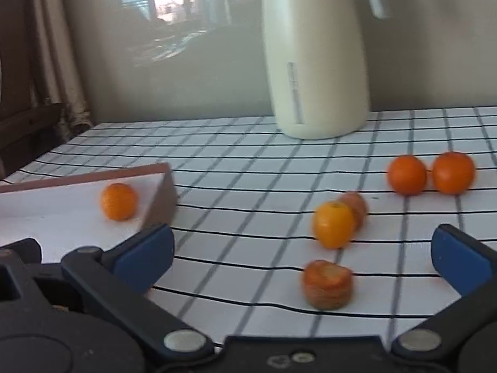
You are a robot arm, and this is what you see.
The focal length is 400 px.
50 mm: is the flat brownish fruit near (327, 284) wider than that?
(a) No
(b) Yes
(a) No
Camera distance of the cream thermos jug?
(a) 486 mm
(b) 2290 mm
(c) 814 mm
(d) 1366 mm
(a) 486 mm
Do you think the yellow-orange fruit near (334, 225) or the orange is closer to the camera?
(a) the yellow-orange fruit
(b) the orange
(a) the yellow-orange fruit
At what distance from the camera does the flat brownish fruit near (327, 284) appear?
(a) 239 mm
(b) 130 mm
(c) 440 mm
(a) 239 mm
